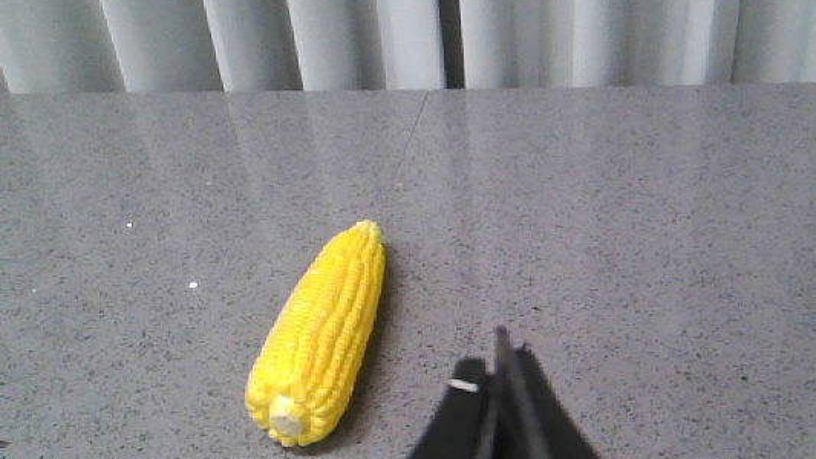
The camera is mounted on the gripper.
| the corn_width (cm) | 5 |
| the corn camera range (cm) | 37 |
